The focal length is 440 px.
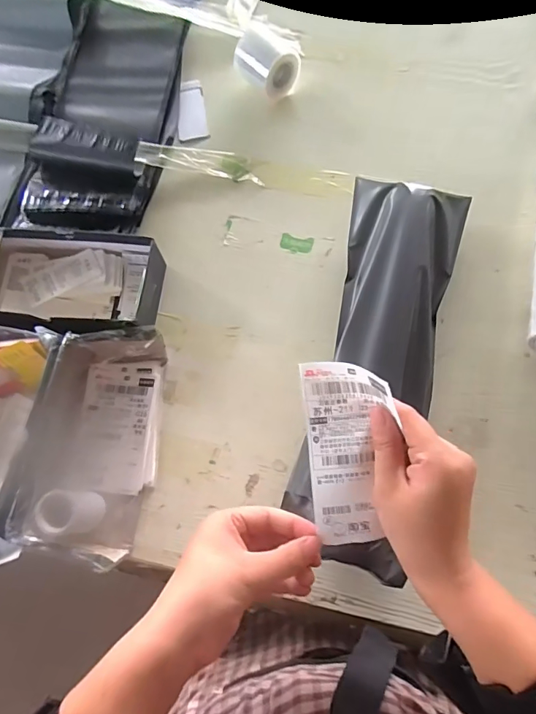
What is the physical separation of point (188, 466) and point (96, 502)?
0.099 m

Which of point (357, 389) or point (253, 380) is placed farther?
point (253, 380)

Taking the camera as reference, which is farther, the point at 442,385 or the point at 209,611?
the point at 442,385

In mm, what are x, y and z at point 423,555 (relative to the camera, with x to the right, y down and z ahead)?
(100, 128, 286)

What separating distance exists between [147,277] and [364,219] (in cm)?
25.4

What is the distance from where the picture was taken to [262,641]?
472 millimetres

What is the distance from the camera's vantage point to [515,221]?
1.795ft

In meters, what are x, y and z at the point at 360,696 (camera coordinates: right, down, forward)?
(0.067, 0.245, 0.321)

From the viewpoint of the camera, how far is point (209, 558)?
0.303 metres

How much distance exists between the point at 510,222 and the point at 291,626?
54.0 cm

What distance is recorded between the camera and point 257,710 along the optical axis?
0.332 meters

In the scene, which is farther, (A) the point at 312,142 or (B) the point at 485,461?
(A) the point at 312,142

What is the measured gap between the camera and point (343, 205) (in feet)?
1.844

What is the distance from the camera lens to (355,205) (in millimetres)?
519

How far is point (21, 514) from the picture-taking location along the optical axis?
0.434m

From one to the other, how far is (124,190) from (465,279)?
0.437 meters

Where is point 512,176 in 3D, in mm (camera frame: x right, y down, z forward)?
(314, -231, 569)

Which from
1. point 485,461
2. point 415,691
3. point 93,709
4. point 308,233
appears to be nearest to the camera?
point 93,709

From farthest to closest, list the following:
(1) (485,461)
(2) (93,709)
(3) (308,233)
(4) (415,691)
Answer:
(3) (308,233)
(1) (485,461)
(4) (415,691)
(2) (93,709)

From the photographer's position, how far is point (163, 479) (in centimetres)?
47.9

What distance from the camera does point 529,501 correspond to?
1.461 feet

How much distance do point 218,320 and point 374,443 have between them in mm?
279
